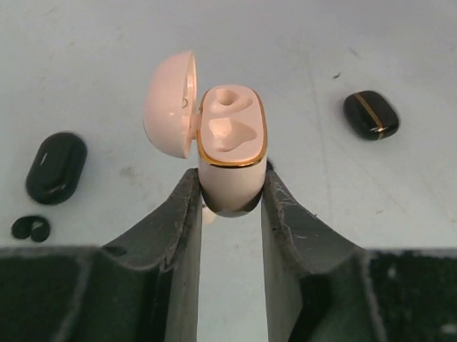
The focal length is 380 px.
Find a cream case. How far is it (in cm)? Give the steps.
Position in the image: (224, 126)
Endpoints: (159, 66), (262, 184)
Apparent size = sqrt((262 - 159)^2 + (184 - 66)^2) = 157 px
True size ≈ 5.2 cm
Depth = focal length * true size / apparent size = 380 * 5.2 / 157 = 12.6 cm
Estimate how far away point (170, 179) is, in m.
0.330
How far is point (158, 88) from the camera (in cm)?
12.1
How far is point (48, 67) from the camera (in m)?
0.403
